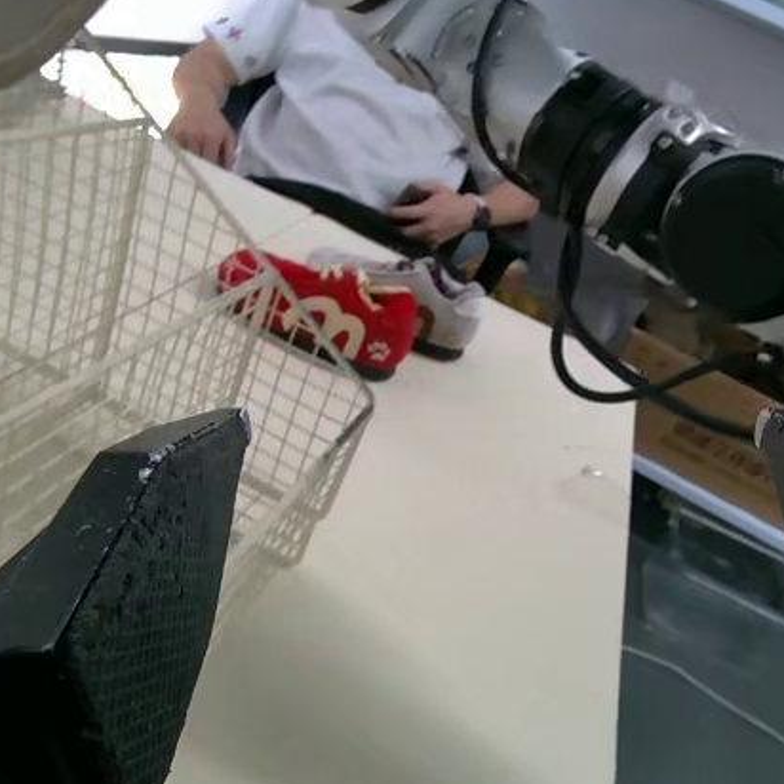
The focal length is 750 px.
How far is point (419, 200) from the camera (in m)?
1.153
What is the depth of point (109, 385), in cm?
39.2
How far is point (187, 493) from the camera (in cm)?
7.8
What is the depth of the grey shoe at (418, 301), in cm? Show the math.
Actual span ≈ 15.0 cm
Edge pixels: (327, 247), (474, 334)
Span in pixels = √((474 − 327)² + (334 − 247)²) = 171 px
Depth = focal length × actual span ÷ span in pixels = 750 × 15.0 ÷ 171 = 65.8 cm
